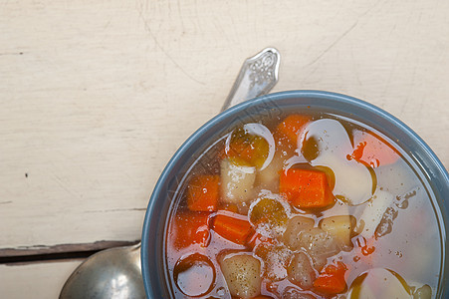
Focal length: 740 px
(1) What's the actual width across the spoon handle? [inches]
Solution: 0.7 inches
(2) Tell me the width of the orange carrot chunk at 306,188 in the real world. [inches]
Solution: 0.7 inches
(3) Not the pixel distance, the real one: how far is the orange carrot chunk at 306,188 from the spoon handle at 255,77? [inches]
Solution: 2.7 inches
